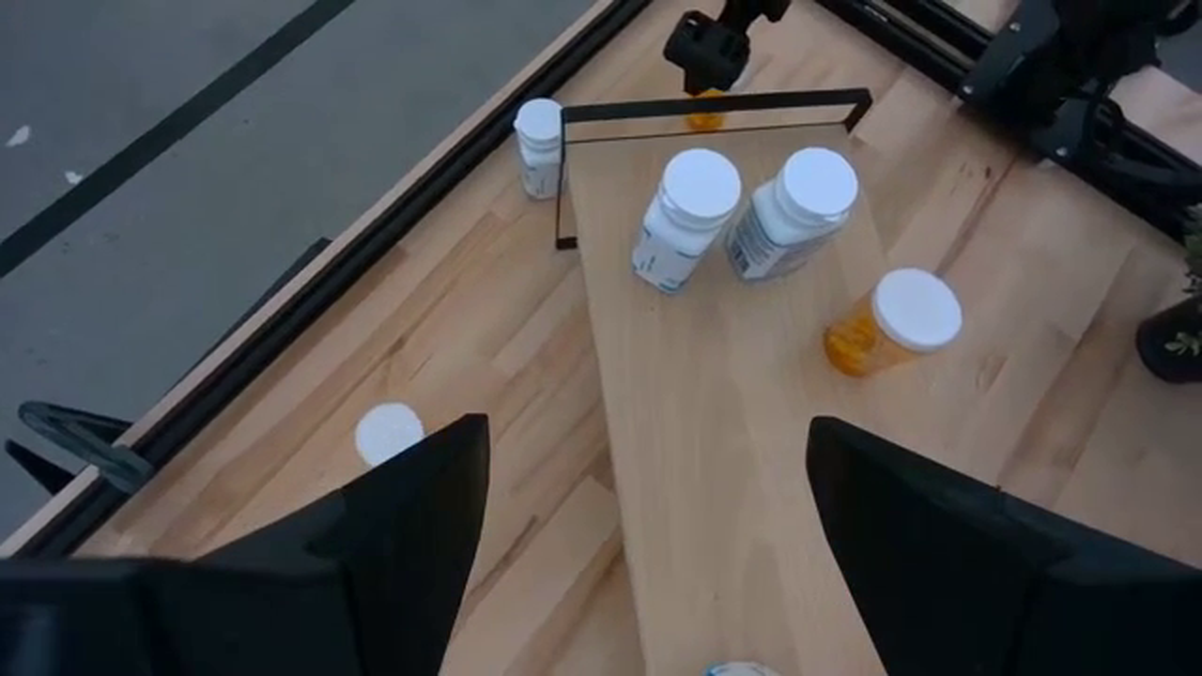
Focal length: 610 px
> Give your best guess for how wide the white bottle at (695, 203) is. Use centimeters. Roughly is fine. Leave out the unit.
4
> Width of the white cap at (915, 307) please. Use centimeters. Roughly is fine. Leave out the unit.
4
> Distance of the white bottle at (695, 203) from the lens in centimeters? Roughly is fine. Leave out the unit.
30
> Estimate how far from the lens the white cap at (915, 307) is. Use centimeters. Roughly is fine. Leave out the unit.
30
